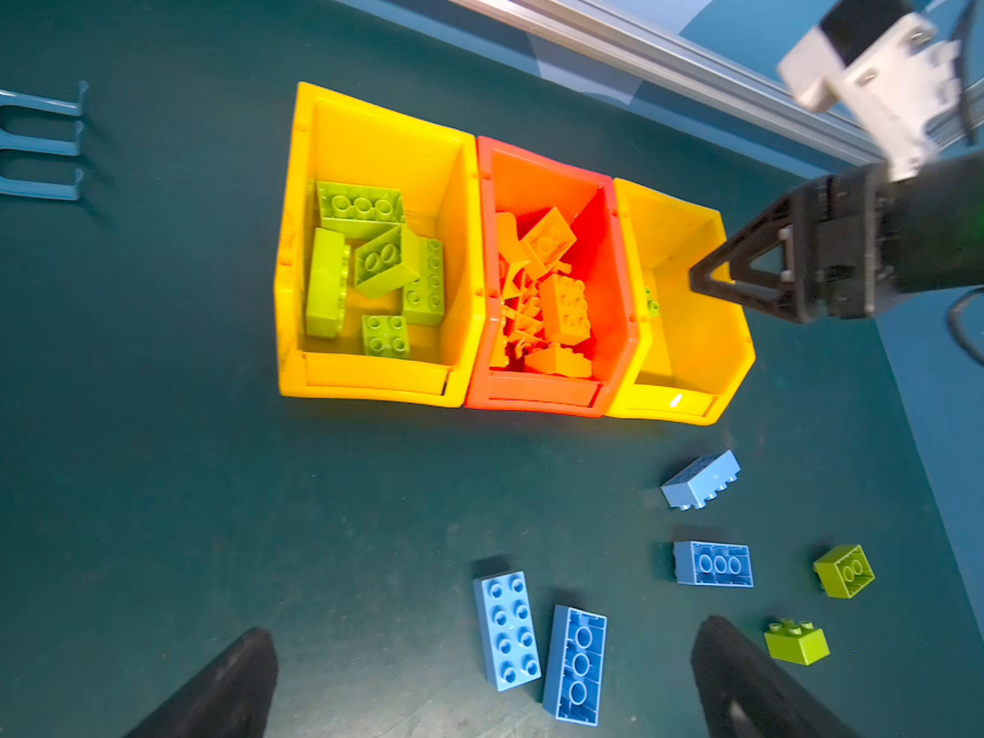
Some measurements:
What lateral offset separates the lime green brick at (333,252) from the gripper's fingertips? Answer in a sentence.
Measured sideways from the fingers, the position of the lime green brick at (333,252) is 0.097 meters to the left.

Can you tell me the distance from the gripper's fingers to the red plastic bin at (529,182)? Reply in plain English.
Distance from the fingertips to the red plastic bin at (529,182): 0.310 meters.

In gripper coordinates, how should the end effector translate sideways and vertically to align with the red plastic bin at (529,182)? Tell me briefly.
It's 0.043 meters to the right and 0.082 meters up.

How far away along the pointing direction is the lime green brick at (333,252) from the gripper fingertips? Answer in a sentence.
The fingertips would draw even with the lime green brick at (333,252) after a forward move of 0.231 meters.

